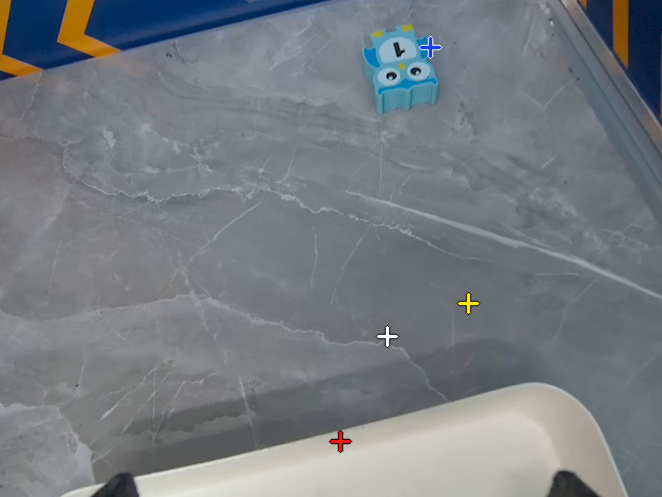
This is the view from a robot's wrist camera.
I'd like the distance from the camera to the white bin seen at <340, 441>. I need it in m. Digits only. 0.206
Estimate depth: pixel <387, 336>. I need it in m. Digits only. 0.251
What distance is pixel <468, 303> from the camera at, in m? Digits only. 0.253
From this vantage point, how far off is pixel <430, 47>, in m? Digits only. 0.352
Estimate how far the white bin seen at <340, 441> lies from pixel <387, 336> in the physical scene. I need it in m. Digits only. 0.068
